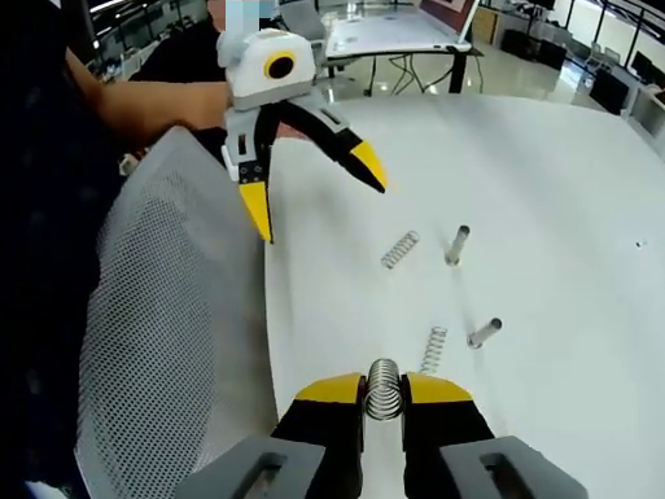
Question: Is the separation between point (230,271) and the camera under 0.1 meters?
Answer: no

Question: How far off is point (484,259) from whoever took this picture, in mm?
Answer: 284 millimeters

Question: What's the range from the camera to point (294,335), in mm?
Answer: 268 millimeters

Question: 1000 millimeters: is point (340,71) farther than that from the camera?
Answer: yes

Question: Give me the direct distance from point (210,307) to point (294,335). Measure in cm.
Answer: 9.5 centimeters

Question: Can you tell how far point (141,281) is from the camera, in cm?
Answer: 20.3 centimeters

